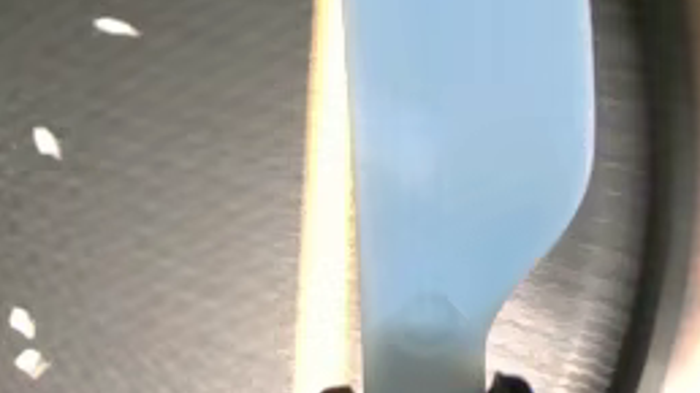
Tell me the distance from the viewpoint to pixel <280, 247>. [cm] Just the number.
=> 21.3
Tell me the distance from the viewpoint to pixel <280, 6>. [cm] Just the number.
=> 19.9
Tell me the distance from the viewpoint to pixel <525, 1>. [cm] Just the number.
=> 7.6
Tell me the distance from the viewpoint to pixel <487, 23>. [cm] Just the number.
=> 7.7
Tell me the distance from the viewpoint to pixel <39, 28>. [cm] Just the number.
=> 21.5
